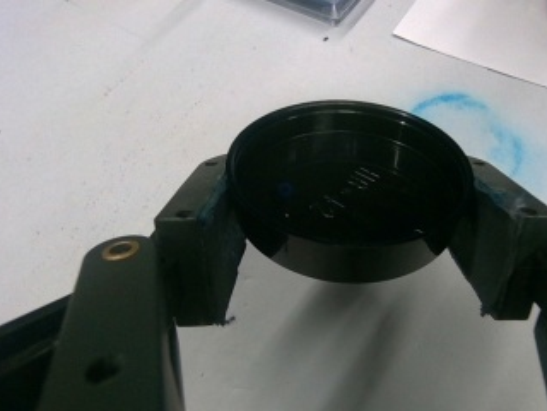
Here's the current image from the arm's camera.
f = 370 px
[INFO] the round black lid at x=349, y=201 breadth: 2.1 inches
